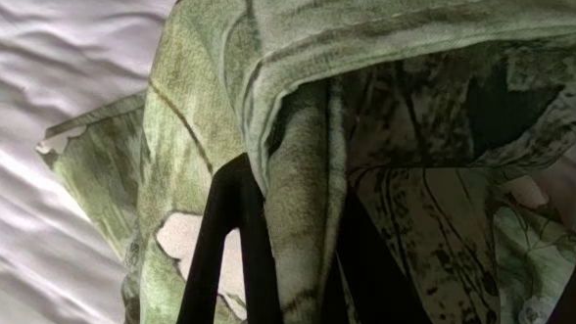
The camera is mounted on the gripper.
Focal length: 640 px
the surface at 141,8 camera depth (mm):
546
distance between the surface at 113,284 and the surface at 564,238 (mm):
318
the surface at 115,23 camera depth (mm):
539
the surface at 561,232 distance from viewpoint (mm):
464
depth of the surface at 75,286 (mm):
429
